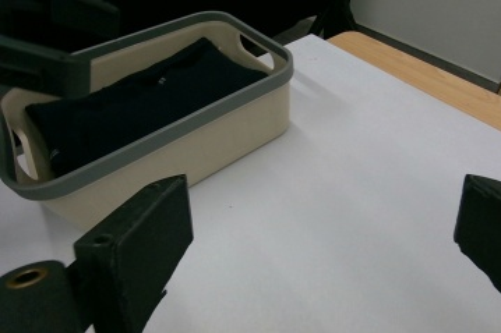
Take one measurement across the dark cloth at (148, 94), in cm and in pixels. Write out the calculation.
True size ≈ 21.8 cm
Endpoints: (45, 140), (228, 60)
Size in the image = √((228 − 45)² + (140 − 60)²) = 200 px
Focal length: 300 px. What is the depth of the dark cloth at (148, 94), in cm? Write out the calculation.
Distance from the camera = focal length × true size ÷ size in the image = 300 × 21.8 ÷ 200 = 32.7 cm
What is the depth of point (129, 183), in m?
0.258
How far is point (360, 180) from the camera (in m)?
0.310
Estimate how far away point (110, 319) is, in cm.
6.2
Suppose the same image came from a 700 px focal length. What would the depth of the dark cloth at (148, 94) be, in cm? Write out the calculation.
Distance from the camera = focal length × true size ÷ size in the image = 700 × 21.8 ÷ 200 = 76.3 cm
